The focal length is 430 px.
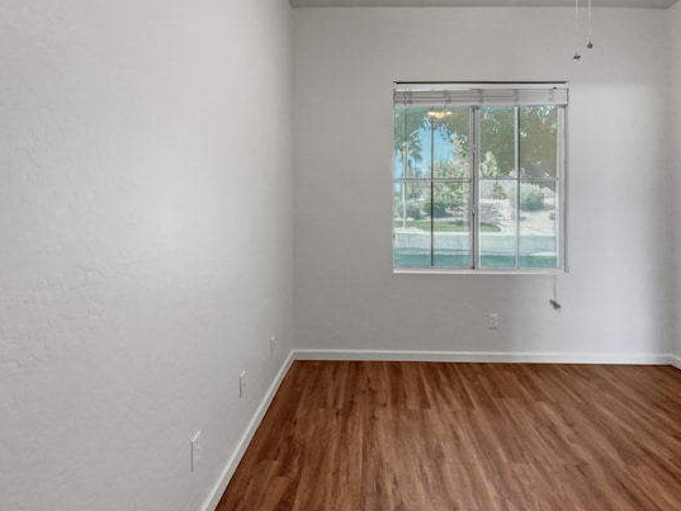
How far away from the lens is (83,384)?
959 millimetres

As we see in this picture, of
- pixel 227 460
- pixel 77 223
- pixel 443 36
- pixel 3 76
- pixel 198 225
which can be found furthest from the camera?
pixel 443 36

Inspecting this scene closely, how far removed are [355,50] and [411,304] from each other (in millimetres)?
2216

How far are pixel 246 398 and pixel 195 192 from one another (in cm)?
122

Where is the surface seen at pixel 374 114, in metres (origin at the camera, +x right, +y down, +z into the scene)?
(0.29, -1.19, 3.69)

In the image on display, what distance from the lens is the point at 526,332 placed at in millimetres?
3726

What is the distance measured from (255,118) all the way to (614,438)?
273 centimetres

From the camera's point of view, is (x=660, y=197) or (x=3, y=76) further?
(x=660, y=197)

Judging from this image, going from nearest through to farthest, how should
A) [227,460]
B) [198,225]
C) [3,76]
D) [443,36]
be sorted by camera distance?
[3,76] < [198,225] < [227,460] < [443,36]

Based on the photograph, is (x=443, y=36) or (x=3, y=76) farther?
(x=443, y=36)

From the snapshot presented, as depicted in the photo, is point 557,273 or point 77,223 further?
point 557,273

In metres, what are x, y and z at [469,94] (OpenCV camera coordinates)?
(1.10, -1.37, 3.72)

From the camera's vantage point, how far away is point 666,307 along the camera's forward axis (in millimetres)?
3697

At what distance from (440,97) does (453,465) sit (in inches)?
114

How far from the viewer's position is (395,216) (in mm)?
3822

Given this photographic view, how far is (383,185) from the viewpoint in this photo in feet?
12.2

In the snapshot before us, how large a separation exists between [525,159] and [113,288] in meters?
3.58

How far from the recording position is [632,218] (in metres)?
3.67

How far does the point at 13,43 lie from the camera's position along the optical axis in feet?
2.48

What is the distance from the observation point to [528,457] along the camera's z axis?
223 cm

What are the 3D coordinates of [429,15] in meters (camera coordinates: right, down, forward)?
(0.74, -2.00, 3.65)

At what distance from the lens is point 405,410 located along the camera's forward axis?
276 cm

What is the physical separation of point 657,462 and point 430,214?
229 centimetres
